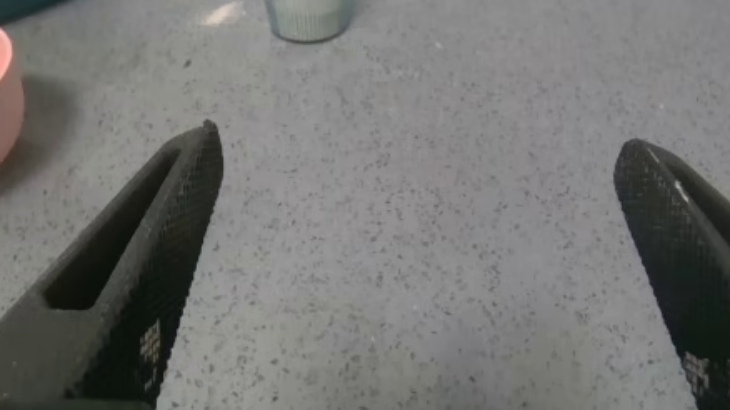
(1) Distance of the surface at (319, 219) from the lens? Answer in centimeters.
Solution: 33.4 cm
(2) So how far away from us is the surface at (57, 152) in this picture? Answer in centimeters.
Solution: 37.4 cm
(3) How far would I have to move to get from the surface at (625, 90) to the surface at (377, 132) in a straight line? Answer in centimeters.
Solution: 20.4 cm
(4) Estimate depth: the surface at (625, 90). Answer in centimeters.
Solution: 42.0 cm
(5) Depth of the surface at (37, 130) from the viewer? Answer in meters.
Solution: 0.388 m
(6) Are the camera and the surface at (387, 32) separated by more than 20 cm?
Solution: yes
